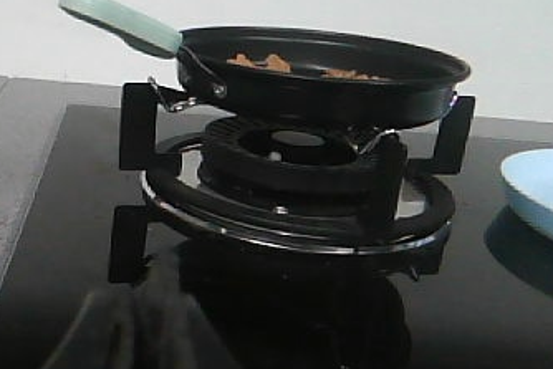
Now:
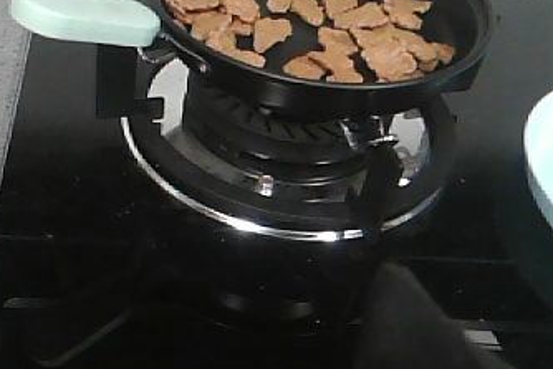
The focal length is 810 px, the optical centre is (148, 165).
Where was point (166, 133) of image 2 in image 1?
[183, 185]
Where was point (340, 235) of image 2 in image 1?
[354, 250]
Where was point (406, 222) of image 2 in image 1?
[416, 248]
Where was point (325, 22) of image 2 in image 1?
hidden
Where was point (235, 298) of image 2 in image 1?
[258, 285]
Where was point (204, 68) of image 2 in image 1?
[220, 90]
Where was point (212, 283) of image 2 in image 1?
[235, 276]
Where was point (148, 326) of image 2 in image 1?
hidden
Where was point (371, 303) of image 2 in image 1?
on the gripper
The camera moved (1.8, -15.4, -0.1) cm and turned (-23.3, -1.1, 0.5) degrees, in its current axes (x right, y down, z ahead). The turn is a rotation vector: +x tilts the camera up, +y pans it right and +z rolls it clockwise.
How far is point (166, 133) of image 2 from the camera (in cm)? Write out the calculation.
In image 1: (183, 185)
Lens distortion: small
Without the rotation = (183, 185) rotated by (23.3, 1.1, -0.5) degrees = (201, -161)
Parallax in y = -161 - 133 = -294 px
Pixels from centre = -161 - 165 = -326 px
Depth = (focal length * move down - pixels from centre * move ahead) / parallax = (810 * (-15.4) - (-326) * (-0.1)) / (-294) = (-12474 - 32.6) / (-294) = -12506.6 / (-294) = 42.5 cm
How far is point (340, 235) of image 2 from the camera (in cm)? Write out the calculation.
In image 1: (354, 250)
Lens distortion: small
Without the rotation = (354, 250) rotated by (23.3, 1.1, -0.5) degrees = (379, -90)
Parallax in y = -90 - 235 = -325 px
Pixels from centre = -90 - 165 = -255 px
Depth = (focal length * move down - pixels from centre * move ahead) / parallax = (810 * (-15.4) - (-255) * (-0.1)) / (-325) = (-12474 - 25.5) / (-325) = -12499.5 / (-325) = 38.5 cm
